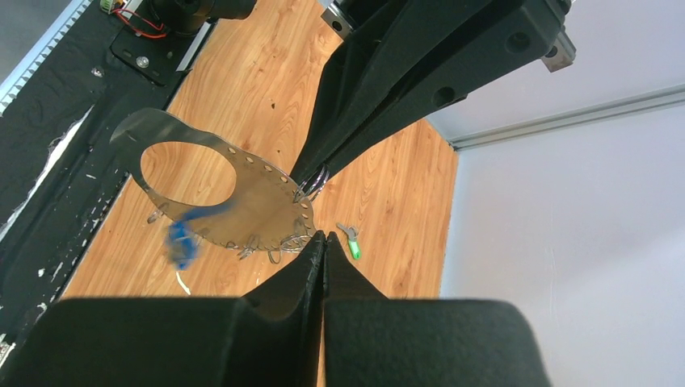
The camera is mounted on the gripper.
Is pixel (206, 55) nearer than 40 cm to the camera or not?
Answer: No.
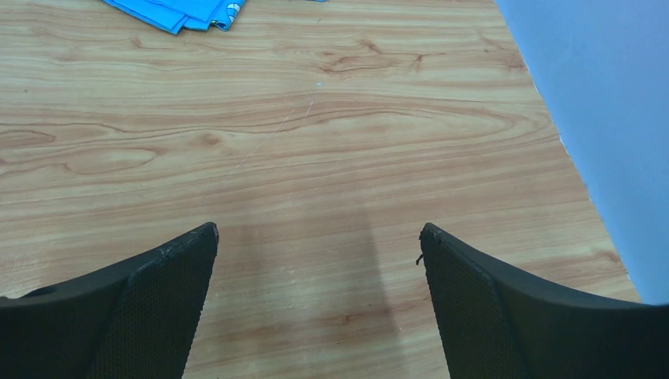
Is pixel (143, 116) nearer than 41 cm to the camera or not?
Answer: Yes.
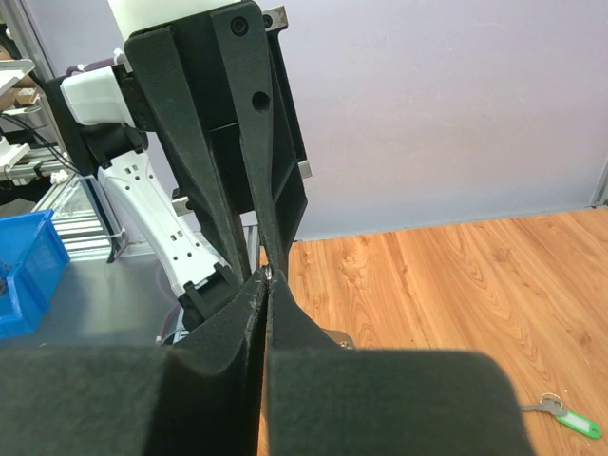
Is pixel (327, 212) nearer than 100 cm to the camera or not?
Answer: Yes.
